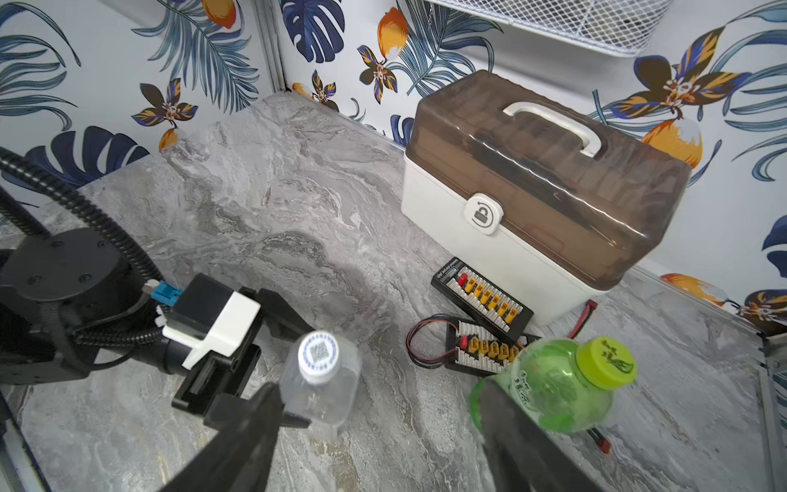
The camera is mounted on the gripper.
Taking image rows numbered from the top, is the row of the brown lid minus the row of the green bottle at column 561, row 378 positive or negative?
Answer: negative
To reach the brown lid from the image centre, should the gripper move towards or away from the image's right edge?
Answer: towards
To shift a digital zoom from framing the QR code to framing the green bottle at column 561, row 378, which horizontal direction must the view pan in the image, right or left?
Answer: right
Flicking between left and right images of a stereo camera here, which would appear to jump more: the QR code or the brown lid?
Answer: the QR code
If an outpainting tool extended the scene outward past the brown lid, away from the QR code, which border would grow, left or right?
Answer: right
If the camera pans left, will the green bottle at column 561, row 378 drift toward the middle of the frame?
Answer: no
